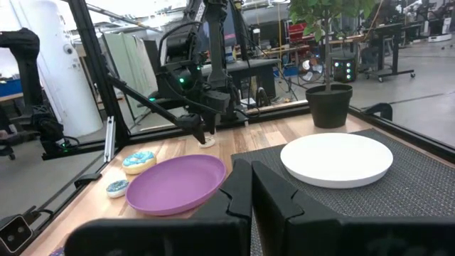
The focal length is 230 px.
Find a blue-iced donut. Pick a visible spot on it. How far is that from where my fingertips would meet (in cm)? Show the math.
Where the fingertips would meet: pixel (252, 169), depth ≈ 10.9 cm
Blue-iced donut: pixel (141, 160), depth ≈ 55.6 cm
Forward = object depth − fingertip depth = 55.6 − 10.9 = 44.7 cm
Right of the fingertips ≈ -22.4 cm
Down from the fingertips ≈ 5.5 cm
Straight-line distance = √(forward² + right² + down²) = √(44.7² + (-22.4)² + 5.5²) = 50.3 cm
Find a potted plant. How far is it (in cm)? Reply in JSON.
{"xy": [329, 96], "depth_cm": 57.4}
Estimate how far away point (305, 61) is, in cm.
358.0
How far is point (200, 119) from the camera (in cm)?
55.8
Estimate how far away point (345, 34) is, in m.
3.650
